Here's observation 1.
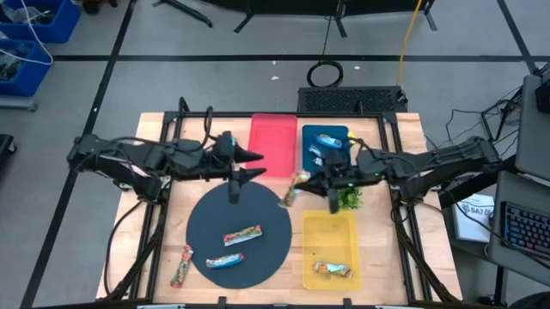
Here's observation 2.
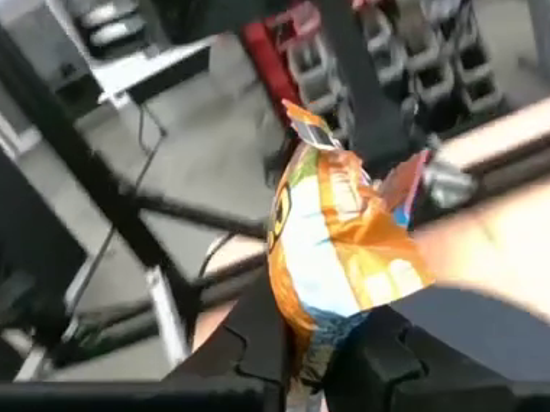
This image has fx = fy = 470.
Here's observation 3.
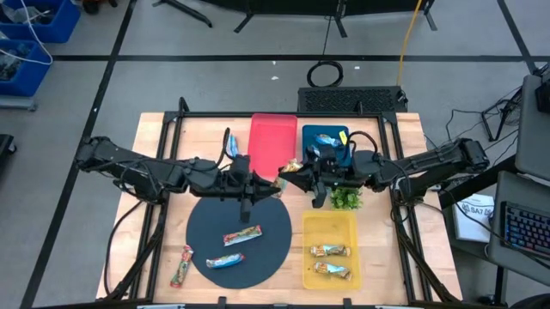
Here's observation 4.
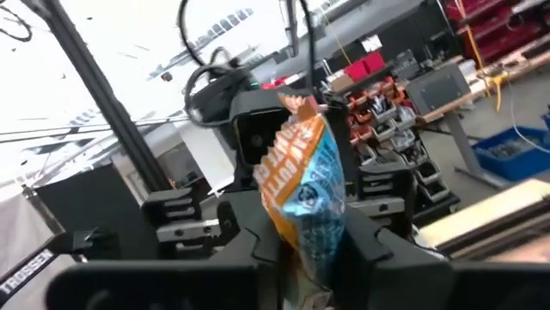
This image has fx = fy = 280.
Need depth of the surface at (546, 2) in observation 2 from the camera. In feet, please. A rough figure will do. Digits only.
8
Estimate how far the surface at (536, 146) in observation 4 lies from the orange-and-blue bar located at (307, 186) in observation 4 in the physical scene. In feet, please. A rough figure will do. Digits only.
9
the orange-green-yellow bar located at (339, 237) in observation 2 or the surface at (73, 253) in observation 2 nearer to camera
orange-green-yellow bar located at (339, 237) in observation 2
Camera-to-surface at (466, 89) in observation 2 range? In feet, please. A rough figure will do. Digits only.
7
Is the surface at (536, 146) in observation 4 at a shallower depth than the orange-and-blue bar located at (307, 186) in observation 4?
No
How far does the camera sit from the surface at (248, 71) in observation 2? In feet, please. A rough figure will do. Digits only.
9
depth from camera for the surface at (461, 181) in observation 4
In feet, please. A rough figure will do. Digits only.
8
